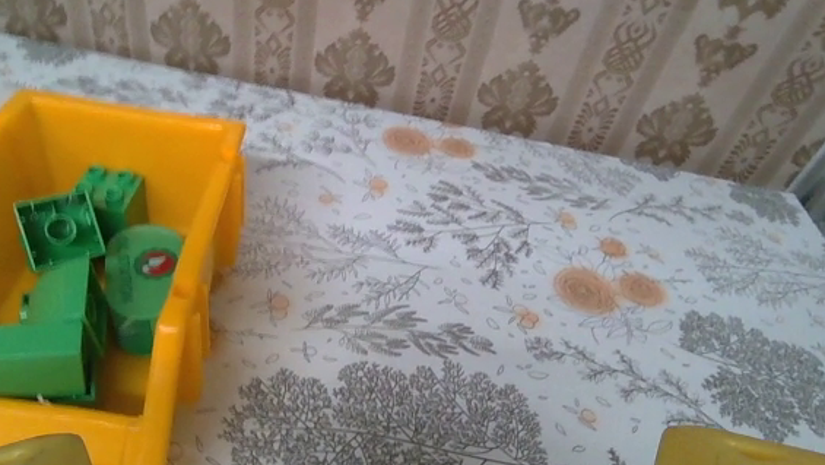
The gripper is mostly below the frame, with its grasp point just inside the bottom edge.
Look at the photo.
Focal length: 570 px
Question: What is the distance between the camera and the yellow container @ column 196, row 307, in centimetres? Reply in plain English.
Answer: Its depth is about 22 centimetres.

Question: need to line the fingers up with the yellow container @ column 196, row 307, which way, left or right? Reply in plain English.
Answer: Should be left.

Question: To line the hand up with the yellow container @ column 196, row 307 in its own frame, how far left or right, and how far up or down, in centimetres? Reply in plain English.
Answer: Shift 7 centimetres left and 5 centimetres down.

